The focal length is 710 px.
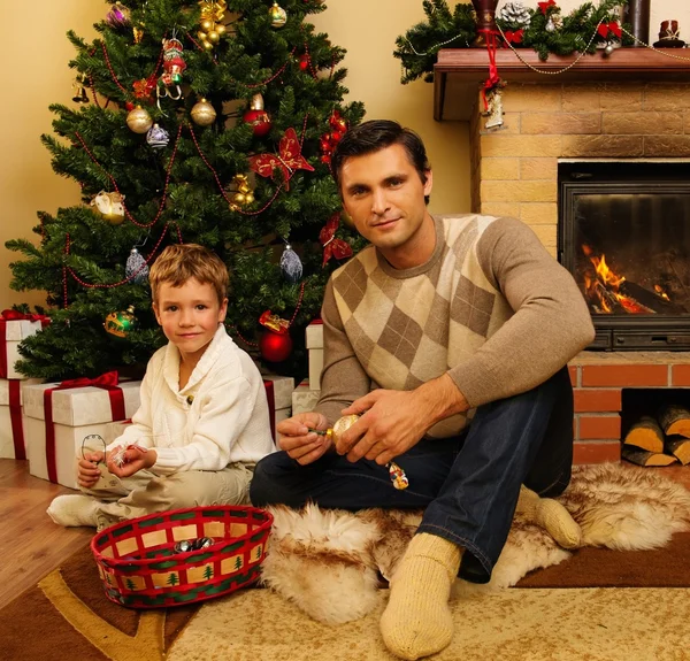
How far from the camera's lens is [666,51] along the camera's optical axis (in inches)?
82.7

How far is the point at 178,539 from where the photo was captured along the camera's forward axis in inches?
54.2

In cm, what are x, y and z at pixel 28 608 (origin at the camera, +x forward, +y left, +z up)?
(125, 55, -49)

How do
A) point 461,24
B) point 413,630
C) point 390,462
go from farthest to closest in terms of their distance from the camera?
point 461,24 > point 390,462 > point 413,630

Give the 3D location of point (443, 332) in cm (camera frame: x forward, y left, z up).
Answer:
(149, -21, 0)

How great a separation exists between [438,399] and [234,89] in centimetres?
143

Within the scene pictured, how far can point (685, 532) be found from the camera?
1.55 metres

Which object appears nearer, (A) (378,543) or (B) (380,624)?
(B) (380,624)

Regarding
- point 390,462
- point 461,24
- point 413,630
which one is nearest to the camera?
point 413,630

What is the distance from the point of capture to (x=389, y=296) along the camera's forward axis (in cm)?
155

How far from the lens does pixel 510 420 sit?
1.21 m

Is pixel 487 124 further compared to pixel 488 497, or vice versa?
pixel 487 124

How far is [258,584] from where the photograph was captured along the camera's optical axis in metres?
1.31

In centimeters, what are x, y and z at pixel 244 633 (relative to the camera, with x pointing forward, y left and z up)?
(113, 16, -48)

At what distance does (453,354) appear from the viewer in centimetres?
146

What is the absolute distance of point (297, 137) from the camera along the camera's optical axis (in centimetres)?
228

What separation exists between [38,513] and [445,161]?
6.05 feet

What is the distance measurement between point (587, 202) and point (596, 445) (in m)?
0.81

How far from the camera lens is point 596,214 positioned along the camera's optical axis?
2.42 metres

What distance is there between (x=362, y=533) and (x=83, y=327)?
1.32 metres

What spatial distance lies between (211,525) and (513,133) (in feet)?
5.11

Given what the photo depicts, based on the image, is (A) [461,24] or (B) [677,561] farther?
(A) [461,24]

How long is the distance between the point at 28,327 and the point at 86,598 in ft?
4.43
